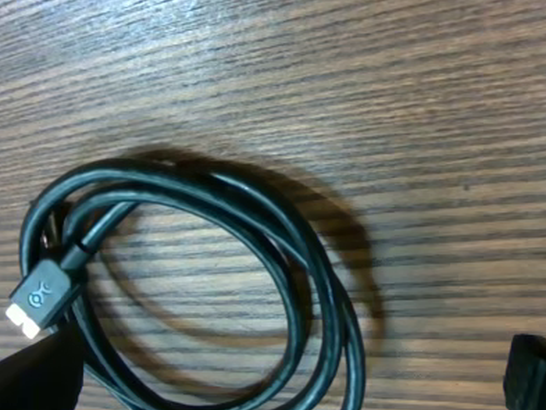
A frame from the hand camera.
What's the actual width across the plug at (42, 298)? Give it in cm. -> Approximately 1.5 cm.
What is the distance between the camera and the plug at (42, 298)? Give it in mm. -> That's 132 mm.
